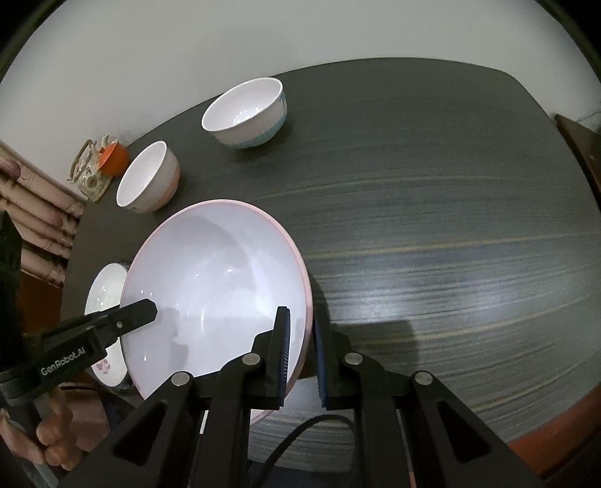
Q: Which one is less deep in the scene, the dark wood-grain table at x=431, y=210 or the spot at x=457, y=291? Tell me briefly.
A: Should be the spot at x=457, y=291.
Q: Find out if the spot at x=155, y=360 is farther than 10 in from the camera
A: No.
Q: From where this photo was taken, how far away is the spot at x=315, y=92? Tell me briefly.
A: The camera is 11.5 in from the spot at x=315, y=92.
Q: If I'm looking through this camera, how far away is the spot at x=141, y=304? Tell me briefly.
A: It's roughly 5.8 in from the lens.
